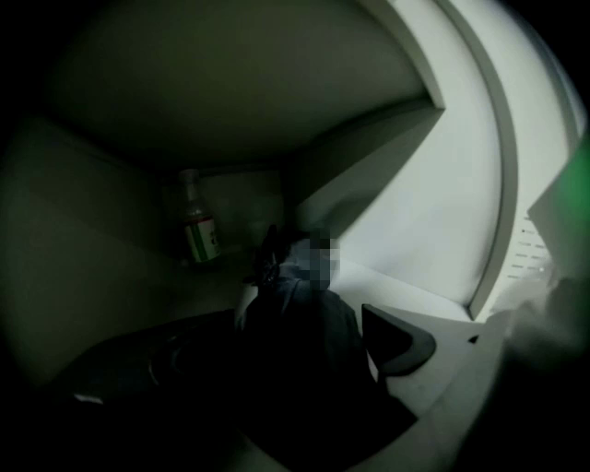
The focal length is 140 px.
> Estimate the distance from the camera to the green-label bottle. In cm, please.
22.3
